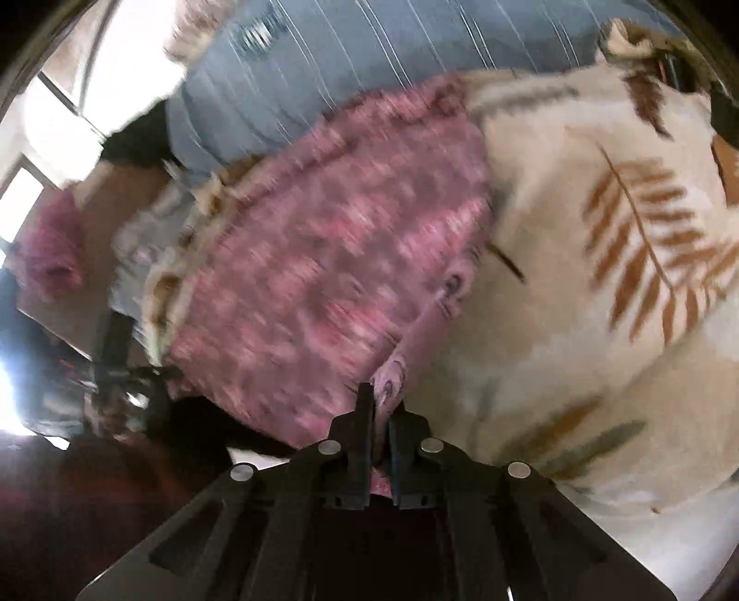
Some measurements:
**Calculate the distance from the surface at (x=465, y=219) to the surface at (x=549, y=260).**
56 mm

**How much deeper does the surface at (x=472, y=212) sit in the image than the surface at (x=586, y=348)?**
48 mm

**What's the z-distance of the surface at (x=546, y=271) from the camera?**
135 mm

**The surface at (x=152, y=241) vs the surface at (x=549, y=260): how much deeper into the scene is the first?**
467 mm

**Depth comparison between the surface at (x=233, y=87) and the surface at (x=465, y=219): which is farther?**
The surface at (x=233, y=87)

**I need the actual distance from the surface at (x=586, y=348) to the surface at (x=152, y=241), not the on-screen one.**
891 mm

